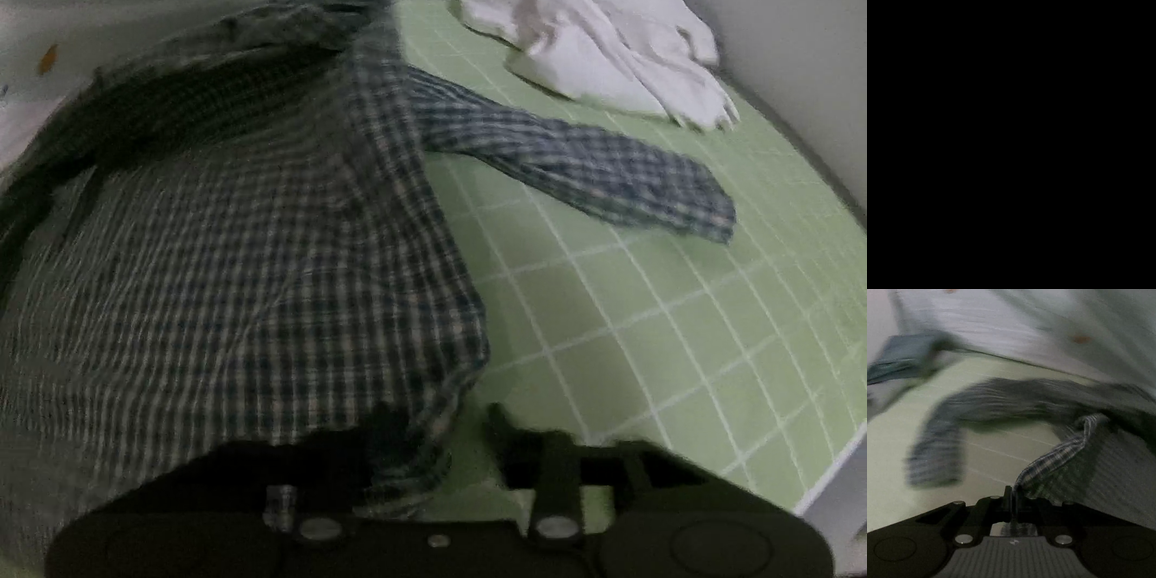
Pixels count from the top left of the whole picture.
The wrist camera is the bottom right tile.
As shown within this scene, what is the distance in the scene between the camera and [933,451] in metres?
0.217

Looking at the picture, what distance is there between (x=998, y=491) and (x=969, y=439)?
0.287 ft

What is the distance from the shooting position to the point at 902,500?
173 mm

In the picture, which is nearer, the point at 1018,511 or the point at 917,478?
the point at 1018,511

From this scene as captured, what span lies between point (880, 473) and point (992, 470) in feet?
0.584

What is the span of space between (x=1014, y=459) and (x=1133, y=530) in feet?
0.563

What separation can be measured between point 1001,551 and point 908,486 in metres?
0.194

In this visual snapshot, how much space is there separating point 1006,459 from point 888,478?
177mm

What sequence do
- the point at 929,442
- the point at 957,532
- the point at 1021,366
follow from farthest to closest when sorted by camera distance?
the point at 1021,366 → the point at 929,442 → the point at 957,532

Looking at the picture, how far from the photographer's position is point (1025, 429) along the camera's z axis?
0.243m

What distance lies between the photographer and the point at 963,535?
0.057m

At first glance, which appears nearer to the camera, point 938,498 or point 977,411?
point 938,498

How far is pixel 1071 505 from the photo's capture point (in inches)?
3.36

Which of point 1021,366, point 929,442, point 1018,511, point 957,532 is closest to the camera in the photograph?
point 957,532

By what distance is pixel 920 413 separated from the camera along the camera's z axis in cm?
26.5

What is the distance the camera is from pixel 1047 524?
65mm

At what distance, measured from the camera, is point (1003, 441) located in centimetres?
23.1

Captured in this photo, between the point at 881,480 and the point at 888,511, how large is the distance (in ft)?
0.166

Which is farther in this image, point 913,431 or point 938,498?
point 913,431

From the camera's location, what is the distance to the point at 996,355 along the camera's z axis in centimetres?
38.8

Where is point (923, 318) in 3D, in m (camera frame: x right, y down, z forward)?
(-0.282, -0.372, 0.390)

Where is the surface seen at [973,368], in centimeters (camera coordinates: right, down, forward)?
(-8.5, -14.6, 34.8)

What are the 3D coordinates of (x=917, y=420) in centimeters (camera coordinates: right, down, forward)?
(-16.1, -2.4, 25.5)
